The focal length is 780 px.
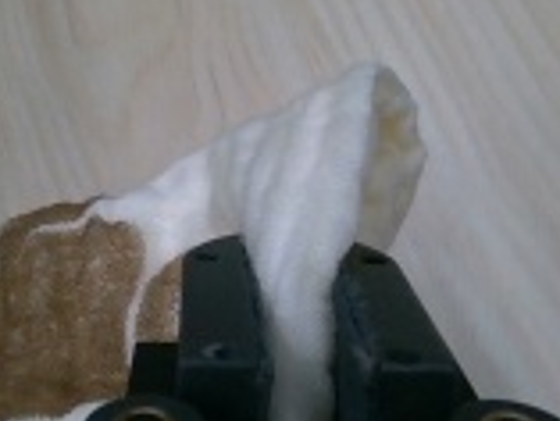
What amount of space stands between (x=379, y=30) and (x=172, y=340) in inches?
5.01

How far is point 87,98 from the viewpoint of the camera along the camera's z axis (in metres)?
0.187

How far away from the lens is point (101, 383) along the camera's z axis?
3.50 inches

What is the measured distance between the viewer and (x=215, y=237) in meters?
0.100

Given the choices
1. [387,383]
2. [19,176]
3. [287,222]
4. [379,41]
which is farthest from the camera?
[379,41]

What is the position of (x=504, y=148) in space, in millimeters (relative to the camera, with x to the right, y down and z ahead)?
(50, -14, 180)

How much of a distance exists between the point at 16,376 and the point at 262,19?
0.131 metres

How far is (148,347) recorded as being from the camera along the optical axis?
0.274 ft

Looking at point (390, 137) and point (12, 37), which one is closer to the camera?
point (390, 137)

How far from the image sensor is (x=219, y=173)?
10.5 centimetres

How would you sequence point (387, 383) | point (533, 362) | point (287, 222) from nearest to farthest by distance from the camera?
1. point (387, 383)
2. point (287, 222)
3. point (533, 362)

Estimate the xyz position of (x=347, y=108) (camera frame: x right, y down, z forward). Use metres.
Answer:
(0.008, -0.013, 0.100)

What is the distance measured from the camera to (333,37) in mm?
196

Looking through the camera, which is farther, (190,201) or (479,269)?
(479,269)

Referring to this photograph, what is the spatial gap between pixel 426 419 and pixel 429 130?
0.388ft

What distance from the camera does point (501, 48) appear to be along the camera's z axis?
0.194 metres

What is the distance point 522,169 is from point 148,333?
11.2 cm

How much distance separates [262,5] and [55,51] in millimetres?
54

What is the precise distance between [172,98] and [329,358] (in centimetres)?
11.3

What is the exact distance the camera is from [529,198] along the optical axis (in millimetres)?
173

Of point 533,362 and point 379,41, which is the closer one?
point 533,362

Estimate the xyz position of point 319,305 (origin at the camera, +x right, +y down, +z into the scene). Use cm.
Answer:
(0.4, 1.1, 8.9)

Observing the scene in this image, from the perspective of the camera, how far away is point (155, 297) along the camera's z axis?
94mm
